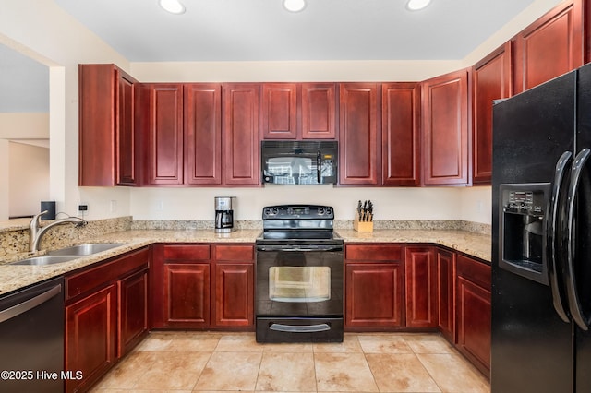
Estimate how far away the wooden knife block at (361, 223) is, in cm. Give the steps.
Edge pixels: (356, 211), (356, 231)
Physical span ≈ 20.2 cm
Span in the image = 231 - 211 = 20 px
Focal length ≈ 280 px
Distance = focal length * physical span / span in the image = 280 * 20.2 / 20 = 282.8 cm
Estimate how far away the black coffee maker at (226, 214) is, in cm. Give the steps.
Edge pixels: (225, 196), (225, 233)
Physical span ≈ 37.9 cm
Span in the image = 233 - 196 = 37 px
Distance = focal length * physical span / span in the image = 280 * 37.9 / 37 = 286.8 cm
